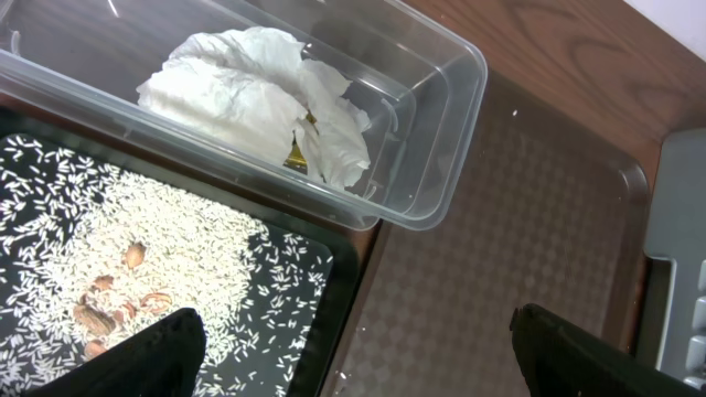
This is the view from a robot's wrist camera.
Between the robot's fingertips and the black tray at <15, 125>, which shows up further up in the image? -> the black tray at <15, 125>
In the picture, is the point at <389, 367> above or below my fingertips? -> below
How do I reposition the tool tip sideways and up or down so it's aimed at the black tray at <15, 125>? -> 22.9 cm left, 1.2 cm up
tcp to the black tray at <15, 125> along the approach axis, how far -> 16.5 cm
